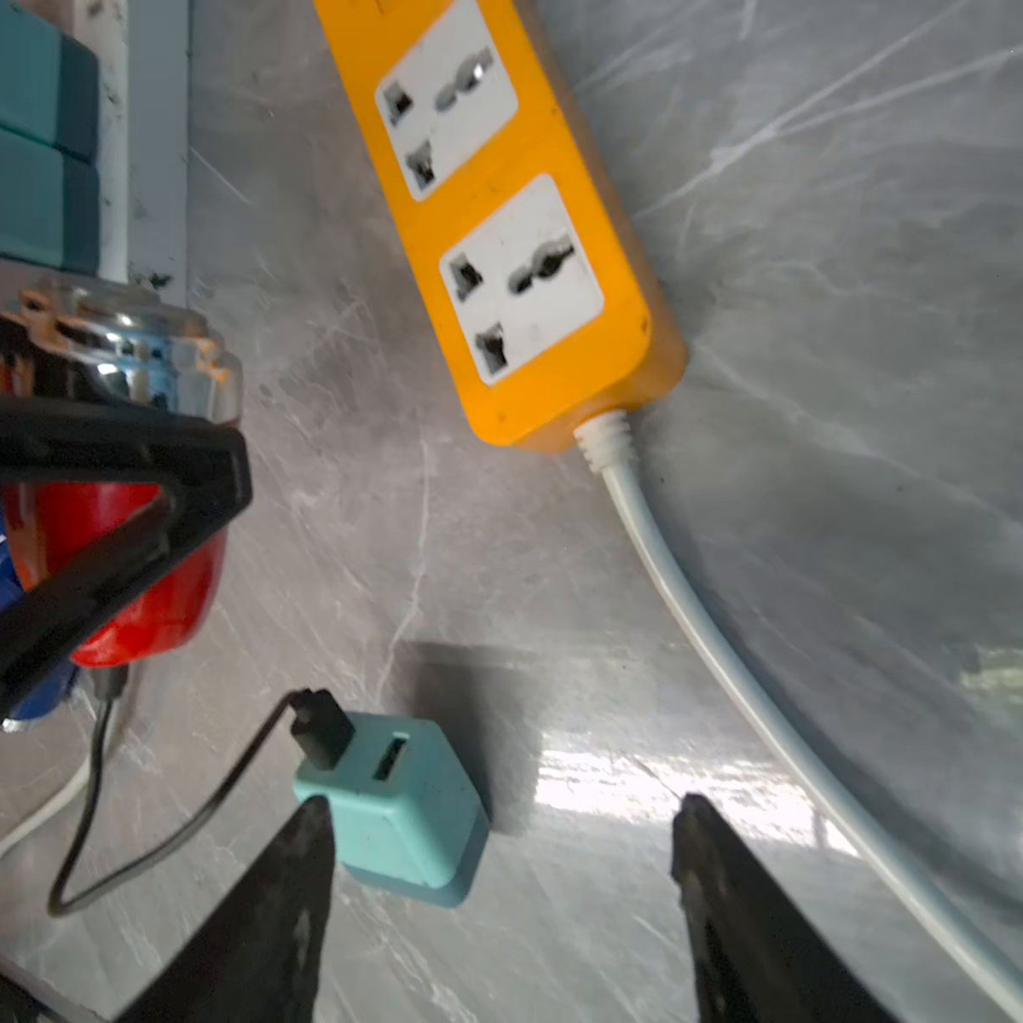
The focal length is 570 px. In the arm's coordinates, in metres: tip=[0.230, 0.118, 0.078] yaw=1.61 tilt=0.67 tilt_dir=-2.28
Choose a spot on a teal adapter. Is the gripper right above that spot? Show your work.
Teal adapter: pixel (405, 814)
Where the gripper would land: (635, 696)
Error right in the picture ≈ -0.049 m
Error up in the picture ≈ -0.027 m
Picture right, in the arm's axes = (cos(yaw), sin(yaw)) = (cos(1.61), sin(1.61)) = (-0.039, 0.999)
Picture up, in the arm's axes = (-sin(yaw), cos(yaw)) = (-0.999, -0.039)
Move = error right * picture right + error up * picture up = -0.049 * (-0.039, 0.999) + (-0.027) * (-0.999, -0.039) = (0.029, -0.048) m
Target = tip + move = (0.230, 0.118) + (0.029, -0.048) = (0.259, 0.070) m
Distance to move = sqrt(0.029^2 + (-0.048)^2) = 0.056 m
Lined up (within 0.02 m)? 0.056 >= 0.02, so no
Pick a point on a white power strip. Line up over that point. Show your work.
White power strip: pixel (149, 133)
Where the gripper would land: (635, 696)
Error right in the picture ≈ -0.192 m
Error up in the picture ≈ 0.183 m
Picture right, in the arm's axes = (cos(yaw), sin(yaw)) = (cos(1.61), sin(1.61)) = (-0.039, 0.999)
Picture up, in the arm's axes = (-sin(yaw), cos(yaw)) = (-0.999, -0.039)
Move = error right * picture right + error up * picture up = -0.192 * (-0.039, 0.999) + 0.183 * (-0.999, -0.039) = (-0.175, -0.199) m
Target = tip + move = (0.230, 0.118) + (-0.175, -0.199) = (0.055, -0.081) m
Distance to move = sqrt((-0.175)^2 + (-0.199)^2) = 0.265 m
Lined up before the move (within 0.02 m)? 0.265 >= 0.02, so no
